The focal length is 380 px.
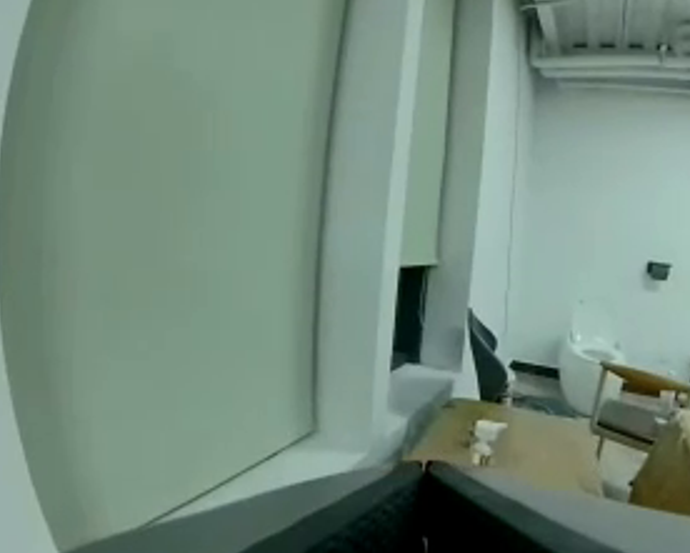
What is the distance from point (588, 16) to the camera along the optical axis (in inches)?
86.16

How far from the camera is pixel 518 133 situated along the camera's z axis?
92.80 inches

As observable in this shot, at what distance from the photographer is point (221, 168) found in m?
0.832

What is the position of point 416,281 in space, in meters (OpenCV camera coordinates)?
(0.366, 0.027, 1.934)

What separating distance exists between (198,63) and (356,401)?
3.202ft

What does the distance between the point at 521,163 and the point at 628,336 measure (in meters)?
1.689

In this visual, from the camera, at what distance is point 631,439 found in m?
1.154

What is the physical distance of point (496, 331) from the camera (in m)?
2.412

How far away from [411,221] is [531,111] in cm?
198.1

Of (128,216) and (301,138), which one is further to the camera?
(301,138)

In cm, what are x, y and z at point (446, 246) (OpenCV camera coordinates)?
(50.3, -15.2, 183.9)

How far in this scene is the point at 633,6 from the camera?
1.885 m

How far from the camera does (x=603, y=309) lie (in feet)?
8.633

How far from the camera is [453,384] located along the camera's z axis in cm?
178.8

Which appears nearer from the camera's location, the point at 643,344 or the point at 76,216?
the point at 76,216

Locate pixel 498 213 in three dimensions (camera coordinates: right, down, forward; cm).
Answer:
(89.3, -37.2, 207.6)

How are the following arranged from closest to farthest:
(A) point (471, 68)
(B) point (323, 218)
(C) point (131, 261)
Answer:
(C) point (131, 261) → (B) point (323, 218) → (A) point (471, 68)

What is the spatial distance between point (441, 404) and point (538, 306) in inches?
72.22

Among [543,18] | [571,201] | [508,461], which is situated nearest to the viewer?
[508,461]

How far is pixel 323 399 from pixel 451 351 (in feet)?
2.978

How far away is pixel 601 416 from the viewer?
133.0 cm

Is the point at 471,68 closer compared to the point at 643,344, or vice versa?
the point at 471,68

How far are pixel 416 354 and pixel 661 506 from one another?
1.368 m
